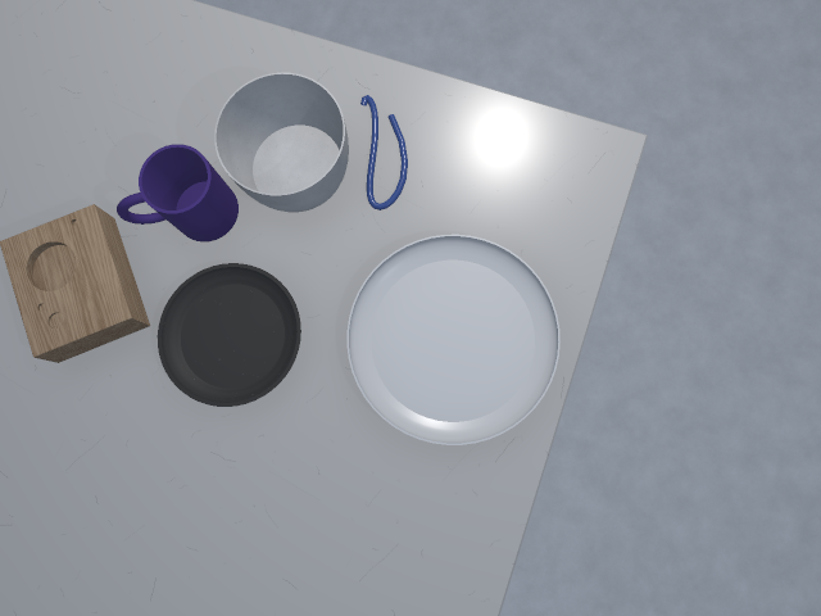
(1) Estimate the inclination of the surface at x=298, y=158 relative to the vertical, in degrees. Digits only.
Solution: 90
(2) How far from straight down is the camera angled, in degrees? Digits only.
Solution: 11
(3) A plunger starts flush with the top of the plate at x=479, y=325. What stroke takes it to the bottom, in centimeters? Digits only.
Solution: 1.6
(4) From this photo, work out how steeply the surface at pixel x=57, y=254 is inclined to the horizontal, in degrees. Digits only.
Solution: 0
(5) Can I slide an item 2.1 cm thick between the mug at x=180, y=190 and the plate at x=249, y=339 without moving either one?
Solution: yes
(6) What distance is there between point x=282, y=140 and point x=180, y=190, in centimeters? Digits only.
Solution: 11.7
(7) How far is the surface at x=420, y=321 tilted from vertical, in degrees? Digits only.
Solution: 90
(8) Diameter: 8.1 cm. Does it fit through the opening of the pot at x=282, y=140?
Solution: yes
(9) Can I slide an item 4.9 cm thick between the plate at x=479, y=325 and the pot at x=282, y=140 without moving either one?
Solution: yes
